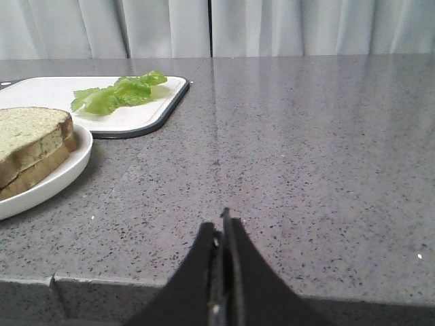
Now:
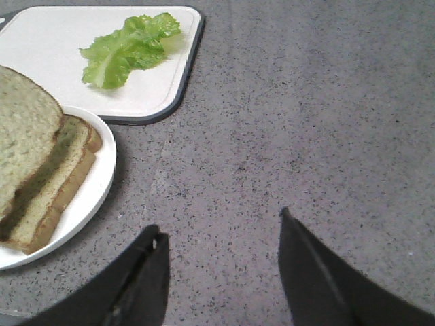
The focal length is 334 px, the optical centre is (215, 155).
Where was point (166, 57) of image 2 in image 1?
[152, 100]
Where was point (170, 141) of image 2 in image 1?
[148, 148]
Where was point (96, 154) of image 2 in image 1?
[71, 153]
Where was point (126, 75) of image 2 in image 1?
[113, 108]
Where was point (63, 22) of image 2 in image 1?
[63, 84]
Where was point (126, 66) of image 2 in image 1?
[114, 102]
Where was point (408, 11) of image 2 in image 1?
[363, 80]
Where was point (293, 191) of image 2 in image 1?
[267, 176]
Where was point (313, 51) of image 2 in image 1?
[284, 99]
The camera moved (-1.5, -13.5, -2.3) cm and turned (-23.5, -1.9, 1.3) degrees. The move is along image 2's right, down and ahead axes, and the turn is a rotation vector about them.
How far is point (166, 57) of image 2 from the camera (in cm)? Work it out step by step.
Match in image 1: (152, 100)
Lens distortion: small
Without the rotation = (152, 100) rotated by (23.5, 1.9, -1.3) degrees = (151, -58)
Disparity in y = -58 - 57 = -115 px
Pixels from centre = -58 - 155 = -213 px
Depth = (focal length · move down - pixels from centre · move ahead) / disparity = (334 · (-13.5) - (-213) · (-2.3)) / (-115) = (-4509 - 489.9) / (-115) = -4998.9 / (-115) = 43.5 cm
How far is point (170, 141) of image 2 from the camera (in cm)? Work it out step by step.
Match in image 1: (148, 148)
Lens distortion: small
Without the rotation = (148, 148) rotated by (23.5, 1.9, -1.3) degrees = (152, 4)
Disparity in y = 4 - 141 = -137 px
Pixels from centre = 4 - 155 = -151 px
Depth = (focal length · move down - pixels from centre · move ahead) / disparity = (334 · (-13.5) - (-151) · (-2.3)) / (-137) = (-4509 - 347.3) / (-137) = -4856.3 / (-137) = 35.4 cm
